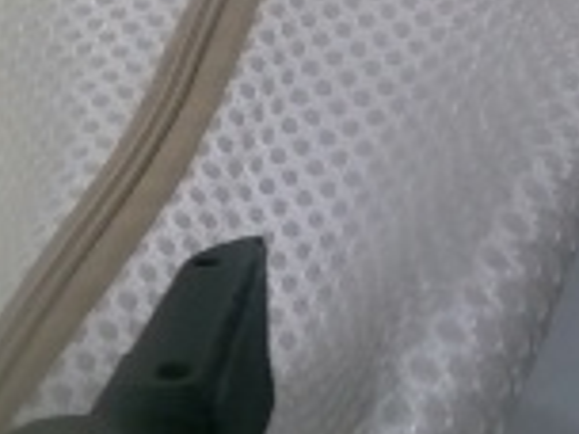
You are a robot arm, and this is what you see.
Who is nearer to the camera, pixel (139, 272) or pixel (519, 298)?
pixel (519, 298)
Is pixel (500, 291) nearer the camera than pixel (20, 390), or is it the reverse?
pixel (500, 291)
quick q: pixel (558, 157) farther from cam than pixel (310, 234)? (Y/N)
N
